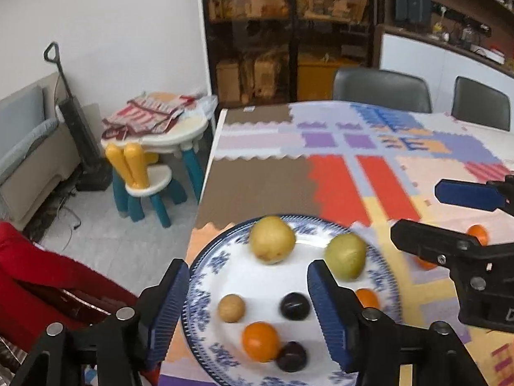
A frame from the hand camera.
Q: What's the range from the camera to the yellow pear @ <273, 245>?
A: Roughly 25.0 centimeters.
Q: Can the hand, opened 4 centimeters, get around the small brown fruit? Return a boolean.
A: True
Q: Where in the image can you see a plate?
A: <205, 291>
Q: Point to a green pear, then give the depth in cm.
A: <346, 255>, 22.7 centimeters
